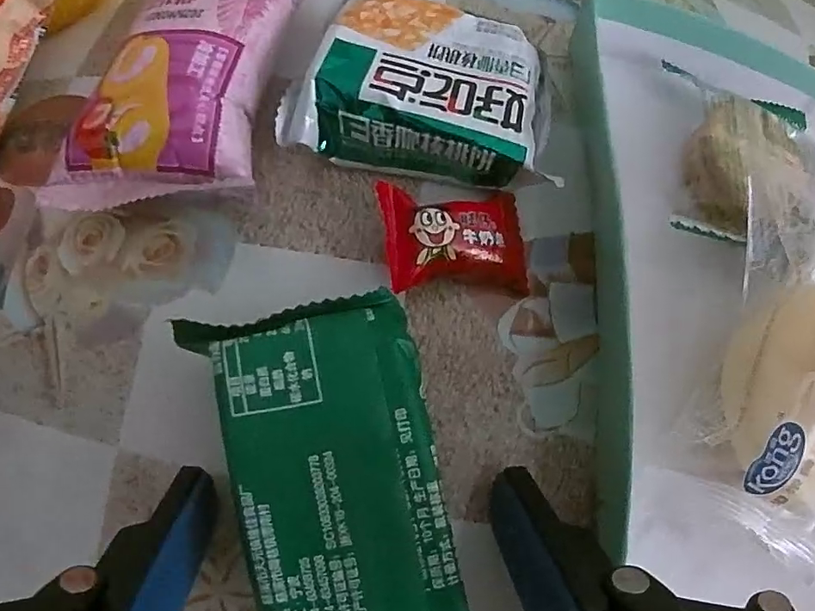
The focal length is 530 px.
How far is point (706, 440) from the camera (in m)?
0.12
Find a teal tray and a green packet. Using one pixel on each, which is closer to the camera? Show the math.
Teal tray: at (609, 280), depth ≈ 11.7 cm
Green packet: at (332, 487), depth ≈ 9.6 cm
Depths: 9.6 < 11.7
Closer: green packet
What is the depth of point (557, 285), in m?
0.13
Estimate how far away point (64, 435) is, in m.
0.13
